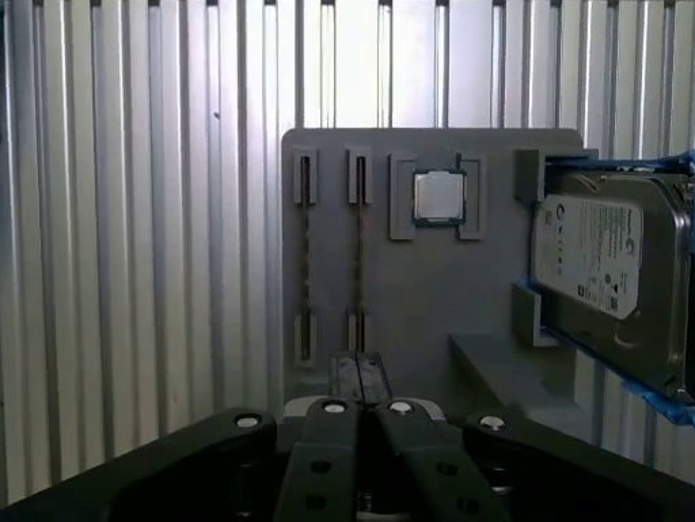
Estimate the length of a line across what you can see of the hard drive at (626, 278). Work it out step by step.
Real size: about 10.3 cm
Edge pixels: (620, 372), (634, 167)
Size in pixels = sqrt((634 - 620)^2 + (372 - 167)^2) = 205 px
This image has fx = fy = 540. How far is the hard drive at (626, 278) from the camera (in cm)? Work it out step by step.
Depth = focal length * real size / size in pixels = 540 * 10.3 / 205 = 27.1 cm
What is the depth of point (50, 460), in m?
0.387
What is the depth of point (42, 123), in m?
0.371
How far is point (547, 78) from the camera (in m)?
0.370
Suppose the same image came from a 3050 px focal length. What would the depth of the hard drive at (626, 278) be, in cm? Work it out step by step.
Depth = focal length * real size / size in pixels = 3050 * 10.3 / 205 = 153.2 cm
